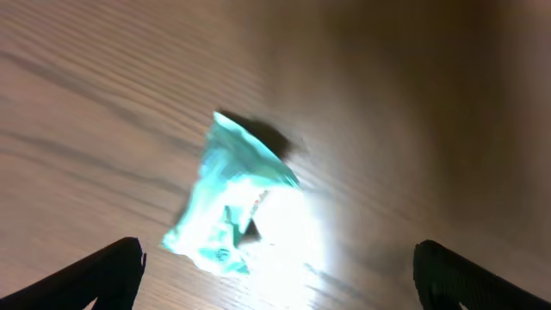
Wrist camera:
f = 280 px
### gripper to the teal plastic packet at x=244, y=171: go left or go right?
left

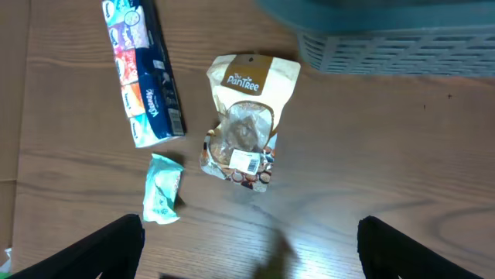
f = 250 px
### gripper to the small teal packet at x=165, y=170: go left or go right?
left

